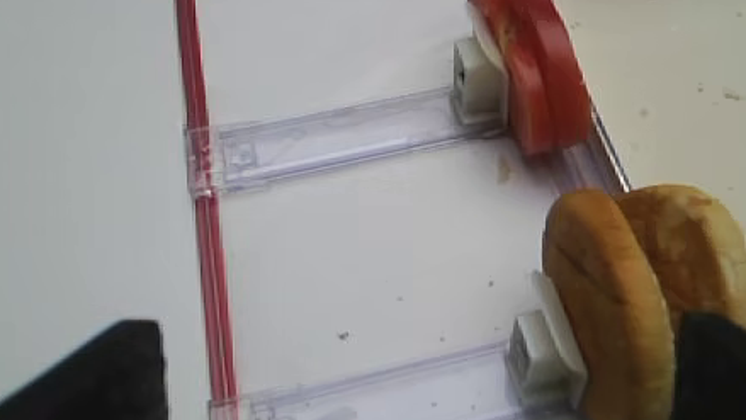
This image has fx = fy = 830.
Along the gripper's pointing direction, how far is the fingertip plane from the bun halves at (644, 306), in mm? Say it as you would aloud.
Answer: one hundred nineteen millimetres
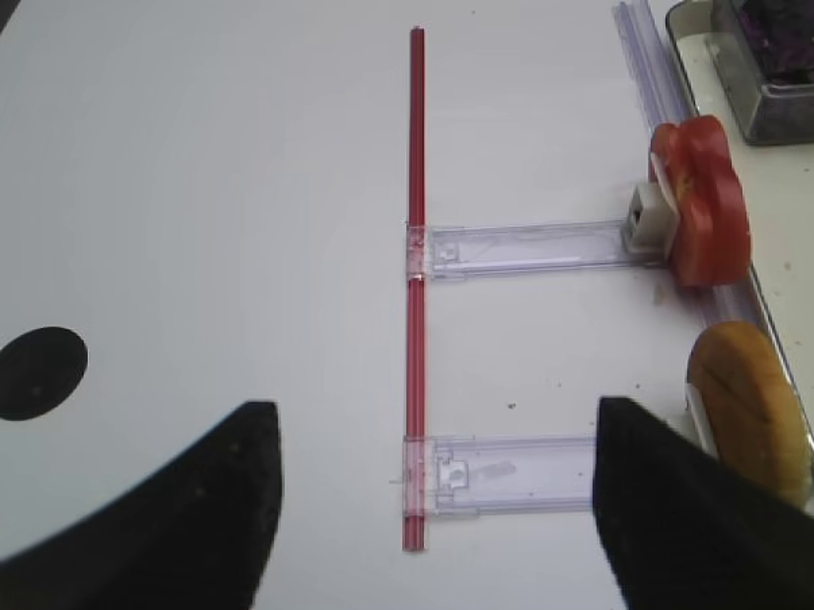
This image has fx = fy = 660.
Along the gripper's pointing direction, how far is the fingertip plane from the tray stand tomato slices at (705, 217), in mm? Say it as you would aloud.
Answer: two hundred nineteen millimetres
